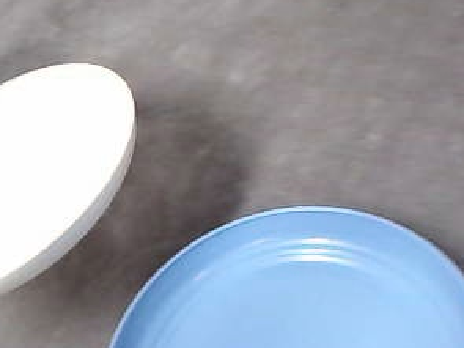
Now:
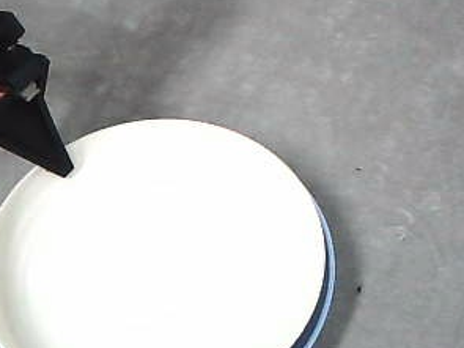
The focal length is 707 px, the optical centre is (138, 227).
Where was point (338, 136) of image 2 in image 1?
out of view
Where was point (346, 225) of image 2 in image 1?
out of view
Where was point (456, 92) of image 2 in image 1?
out of view
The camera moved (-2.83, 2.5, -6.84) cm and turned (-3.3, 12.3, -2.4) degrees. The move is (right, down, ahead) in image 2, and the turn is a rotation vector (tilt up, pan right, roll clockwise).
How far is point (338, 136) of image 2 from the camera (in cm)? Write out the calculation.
In image 1: out of view, so can't triangulate
Estimated depth ≈ 47.9 cm
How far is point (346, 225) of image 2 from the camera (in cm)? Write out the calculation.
In image 1: out of view, so can't triangulate
Estimated depth ≈ 44.3 cm
